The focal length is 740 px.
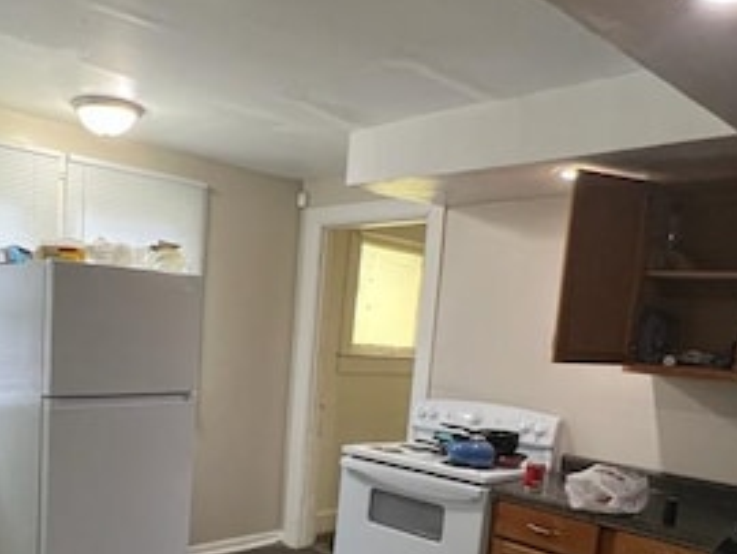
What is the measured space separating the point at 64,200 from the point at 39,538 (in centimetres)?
162

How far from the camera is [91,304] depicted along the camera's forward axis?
8.79ft

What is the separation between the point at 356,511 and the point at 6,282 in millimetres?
1780

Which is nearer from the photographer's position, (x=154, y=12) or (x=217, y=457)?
(x=154, y=12)

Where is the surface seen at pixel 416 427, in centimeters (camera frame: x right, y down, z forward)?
(21, 76, 370)

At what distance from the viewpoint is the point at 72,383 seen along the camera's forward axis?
2607 mm

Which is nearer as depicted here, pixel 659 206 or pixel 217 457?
pixel 659 206

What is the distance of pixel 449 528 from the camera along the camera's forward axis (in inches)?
115

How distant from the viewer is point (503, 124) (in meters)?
2.94

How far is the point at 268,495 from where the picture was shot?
4473 mm

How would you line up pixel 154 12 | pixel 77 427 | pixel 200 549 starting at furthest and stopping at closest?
pixel 200 549, pixel 77 427, pixel 154 12

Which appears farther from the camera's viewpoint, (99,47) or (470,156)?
(470,156)

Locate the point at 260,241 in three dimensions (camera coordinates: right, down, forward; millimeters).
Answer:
(-655, -181, 4377)

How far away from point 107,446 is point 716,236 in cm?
250

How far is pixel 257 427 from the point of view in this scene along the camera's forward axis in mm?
4403

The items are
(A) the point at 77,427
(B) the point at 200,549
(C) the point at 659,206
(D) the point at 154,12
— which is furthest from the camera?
(B) the point at 200,549

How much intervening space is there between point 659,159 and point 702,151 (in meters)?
0.14

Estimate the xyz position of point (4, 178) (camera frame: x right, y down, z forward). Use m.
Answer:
(-1.62, -0.43, 3.17)

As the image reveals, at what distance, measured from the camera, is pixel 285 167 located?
14.0ft

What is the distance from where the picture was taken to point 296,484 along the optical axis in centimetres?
448

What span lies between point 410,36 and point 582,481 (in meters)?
1.66

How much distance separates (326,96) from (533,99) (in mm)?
724

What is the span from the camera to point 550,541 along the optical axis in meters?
2.75
